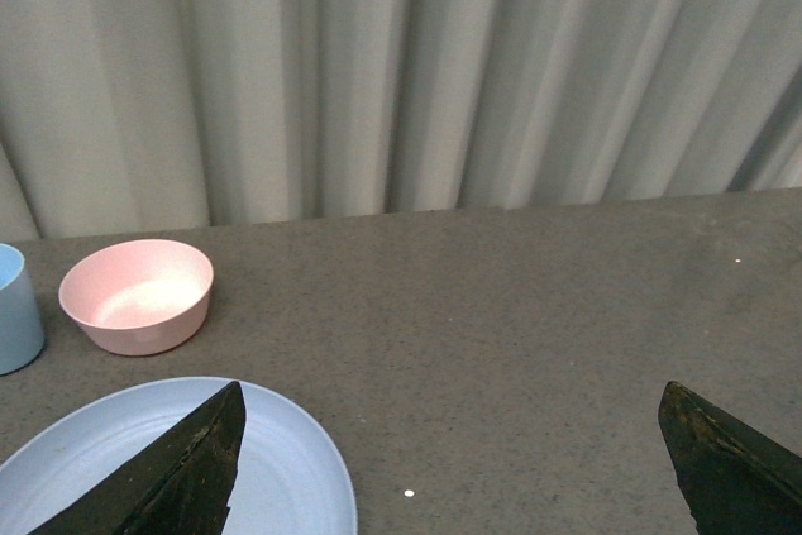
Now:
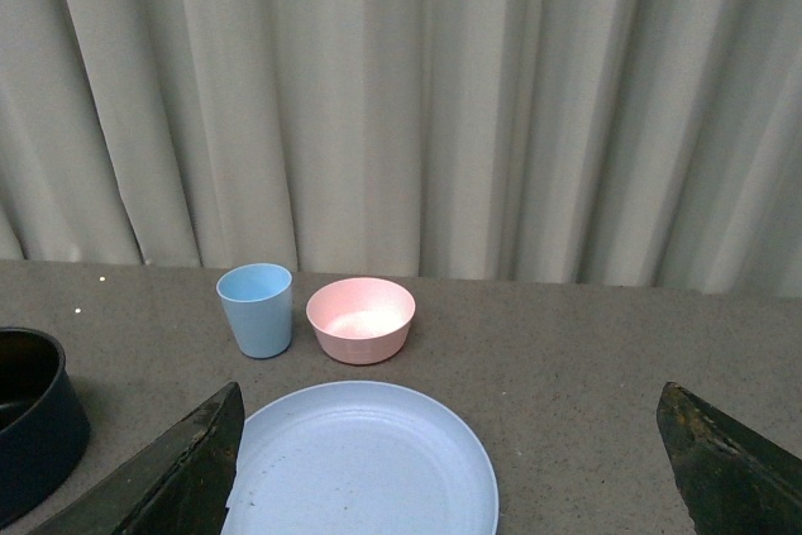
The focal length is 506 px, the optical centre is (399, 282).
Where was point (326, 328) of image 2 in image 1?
[95, 317]
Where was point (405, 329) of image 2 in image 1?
[205, 300]
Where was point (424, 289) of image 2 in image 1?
[220, 241]
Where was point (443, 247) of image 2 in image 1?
[235, 188]
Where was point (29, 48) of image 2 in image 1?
out of view
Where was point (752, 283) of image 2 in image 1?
[542, 195]
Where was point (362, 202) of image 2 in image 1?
[117, 141]
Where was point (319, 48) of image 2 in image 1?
out of view
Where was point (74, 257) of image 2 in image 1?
out of view
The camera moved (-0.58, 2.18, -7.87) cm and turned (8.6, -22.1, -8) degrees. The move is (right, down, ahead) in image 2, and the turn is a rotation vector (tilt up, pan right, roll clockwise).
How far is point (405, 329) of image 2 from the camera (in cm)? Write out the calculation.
Same point in image 1: (205, 300)
Lens distortion: small
Corrected for the turn = (205, 300) rotated by (-8.6, 22.1, 8) degrees = (402, 361)
Parallax in y = 361 - 329 = 32 px
Pixels from centre = 361 - 282 = 79 px
Depth = (focal length × move down - pixels from centre × move ahead) / parallax = (506 × 2.18 - 79 × (-7.87)) / 32 = (1103.08 - (-621.73)) / 32 = 1724.81 / 32 = 53.9 cm
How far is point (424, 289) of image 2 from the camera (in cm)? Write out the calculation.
Same point in image 1: (220, 241)
Lens distortion: small
Corrected for the turn = (220, 241) rotated by (-8.6, 22.1, 8) degrees = (424, 308)
Parallax in y = 308 - 289 = 19 px
Pixels from centre = 308 - 282 = 26 px
Depth = (focal length × move down - pixels from centre × move ahead) / parallax = (506 × 2.18 - 26 × (-7.87)) / 19 = (1103.08 - (-204.62)) / 19 = 1307.7 / 19 = 68.8 cm
